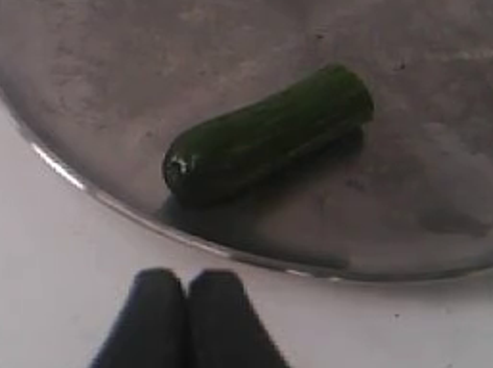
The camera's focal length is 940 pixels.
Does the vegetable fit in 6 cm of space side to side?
Yes.
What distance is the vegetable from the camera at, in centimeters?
The image puts the vegetable at a depth of 31.3 cm.
